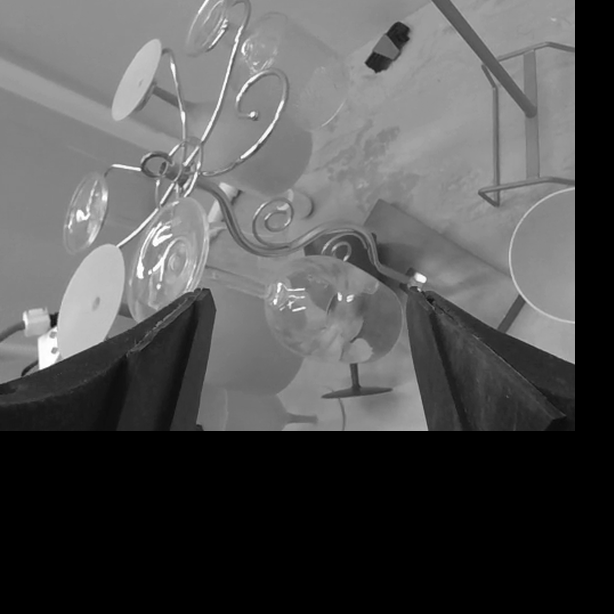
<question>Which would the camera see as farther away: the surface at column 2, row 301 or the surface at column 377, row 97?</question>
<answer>The surface at column 2, row 301.</answer>
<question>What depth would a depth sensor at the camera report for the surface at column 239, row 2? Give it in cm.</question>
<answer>About 32.9 cm.</answer>
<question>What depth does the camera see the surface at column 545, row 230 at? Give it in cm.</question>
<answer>About 31.8 cm.</answer>
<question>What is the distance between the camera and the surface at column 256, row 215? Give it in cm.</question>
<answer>About 79.7 cm.</answer>
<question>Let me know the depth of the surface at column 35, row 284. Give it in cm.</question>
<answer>About 87.6 cm.</answer>
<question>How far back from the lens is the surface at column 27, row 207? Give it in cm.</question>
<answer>About 90.7 cm.</answer>
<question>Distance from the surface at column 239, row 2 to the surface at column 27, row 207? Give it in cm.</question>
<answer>About 73.1 cm.</answer>
